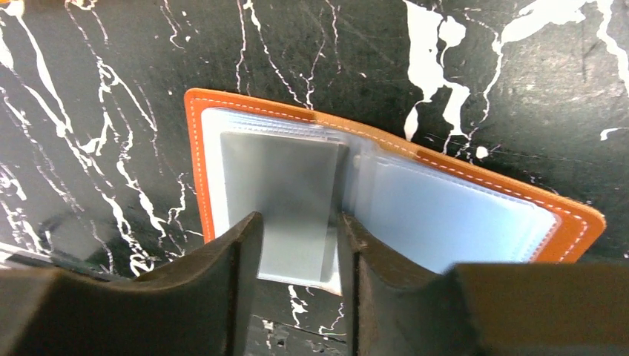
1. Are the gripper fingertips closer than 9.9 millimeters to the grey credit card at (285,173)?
No.
